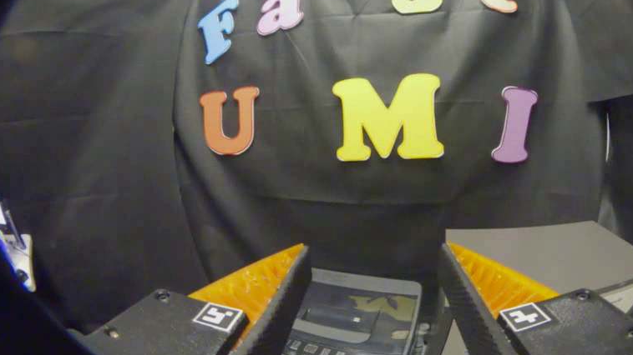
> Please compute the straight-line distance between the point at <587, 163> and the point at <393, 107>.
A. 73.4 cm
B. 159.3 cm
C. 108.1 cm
A
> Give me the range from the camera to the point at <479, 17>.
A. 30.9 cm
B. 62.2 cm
B
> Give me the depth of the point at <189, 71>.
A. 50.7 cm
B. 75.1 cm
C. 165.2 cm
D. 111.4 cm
D
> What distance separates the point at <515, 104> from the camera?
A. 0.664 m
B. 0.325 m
A
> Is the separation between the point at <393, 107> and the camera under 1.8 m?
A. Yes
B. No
A
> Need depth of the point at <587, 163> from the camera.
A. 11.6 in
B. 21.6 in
B
